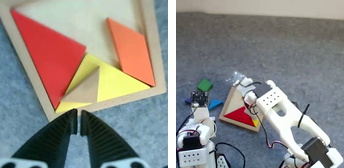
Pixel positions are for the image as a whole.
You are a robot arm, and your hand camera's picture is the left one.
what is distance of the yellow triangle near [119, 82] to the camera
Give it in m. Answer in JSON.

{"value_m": 0.145}

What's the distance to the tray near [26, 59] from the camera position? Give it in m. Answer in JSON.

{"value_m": 0.142}

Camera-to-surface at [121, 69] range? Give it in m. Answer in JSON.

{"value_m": 0.147}

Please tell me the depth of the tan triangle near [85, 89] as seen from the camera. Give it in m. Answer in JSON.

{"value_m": 0.148}

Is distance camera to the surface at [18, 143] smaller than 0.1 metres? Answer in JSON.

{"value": false}

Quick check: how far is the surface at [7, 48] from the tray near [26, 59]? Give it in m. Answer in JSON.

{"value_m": 0.023}

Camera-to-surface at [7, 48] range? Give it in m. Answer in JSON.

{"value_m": 0.147}

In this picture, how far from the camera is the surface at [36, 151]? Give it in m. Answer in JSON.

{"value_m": 0.083}

